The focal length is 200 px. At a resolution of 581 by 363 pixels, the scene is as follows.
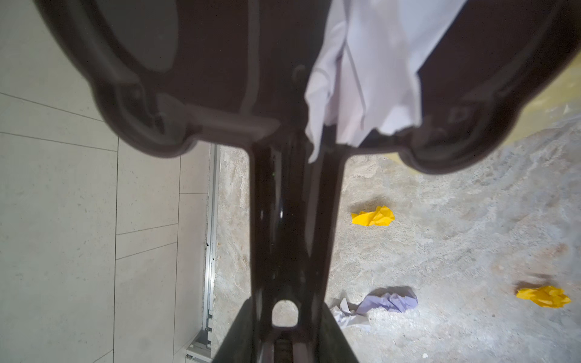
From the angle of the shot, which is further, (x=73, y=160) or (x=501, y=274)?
(x=501, y=274)

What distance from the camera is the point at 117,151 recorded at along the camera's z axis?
12.36 inches

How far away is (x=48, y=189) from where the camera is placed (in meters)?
0.246

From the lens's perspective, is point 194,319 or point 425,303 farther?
point 194,319

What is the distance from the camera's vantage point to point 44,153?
241mm

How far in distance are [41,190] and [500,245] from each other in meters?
0.622

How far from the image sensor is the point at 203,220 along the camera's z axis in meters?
0.502

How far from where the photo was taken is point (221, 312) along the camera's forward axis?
0.450 m

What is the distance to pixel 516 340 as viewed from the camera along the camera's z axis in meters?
0.299

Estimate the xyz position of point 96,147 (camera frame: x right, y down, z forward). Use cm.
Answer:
(-26.2, -6.2, 28.8)

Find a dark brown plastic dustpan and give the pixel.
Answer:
(204, 63)

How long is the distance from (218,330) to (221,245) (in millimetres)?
181

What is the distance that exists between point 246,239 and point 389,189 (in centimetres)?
28.9

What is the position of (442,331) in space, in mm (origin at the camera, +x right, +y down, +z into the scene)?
(262, 209, 327)

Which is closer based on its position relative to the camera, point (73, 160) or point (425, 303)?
point (73, 160)

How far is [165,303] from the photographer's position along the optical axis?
41.6cm

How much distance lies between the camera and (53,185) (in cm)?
25.0

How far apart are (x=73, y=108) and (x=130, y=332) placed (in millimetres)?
340
